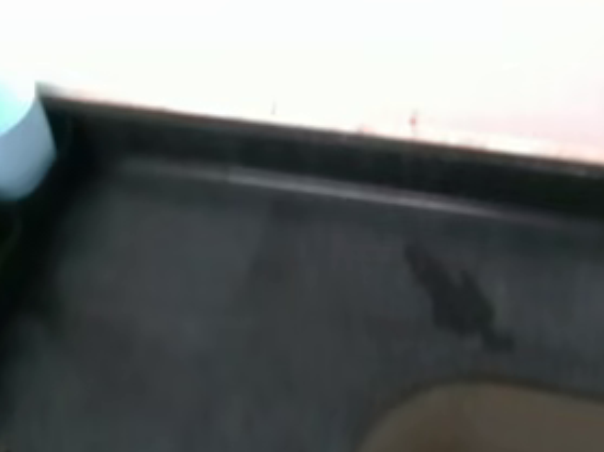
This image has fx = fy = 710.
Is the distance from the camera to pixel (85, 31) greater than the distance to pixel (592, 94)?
yes
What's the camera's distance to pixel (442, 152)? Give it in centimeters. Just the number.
49.1
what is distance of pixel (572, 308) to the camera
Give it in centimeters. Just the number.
45.7
